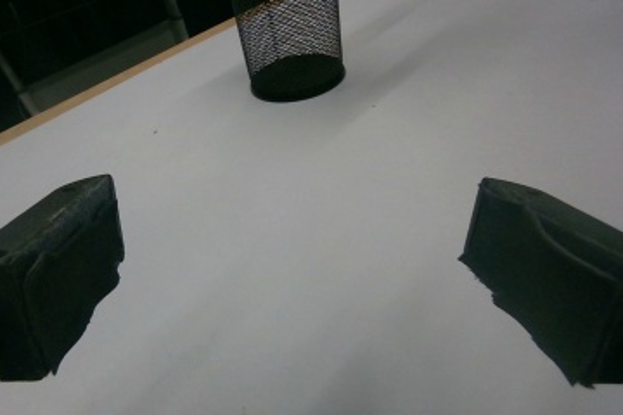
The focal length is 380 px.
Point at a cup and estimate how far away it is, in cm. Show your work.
Position in the image: (293, 47)
Edge pixels: (245, 52), (339, 44)
Apparent size = √((339 − 245)² + (52 − 44)²) = 94 px
Actual size ≈ 7.7 cm
Depth = focal length × actual size / apparent size = 380 × 7.7 / 94 = 31.1 cm
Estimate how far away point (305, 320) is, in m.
0.16
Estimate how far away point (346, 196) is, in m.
0.21
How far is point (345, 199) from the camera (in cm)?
20.8
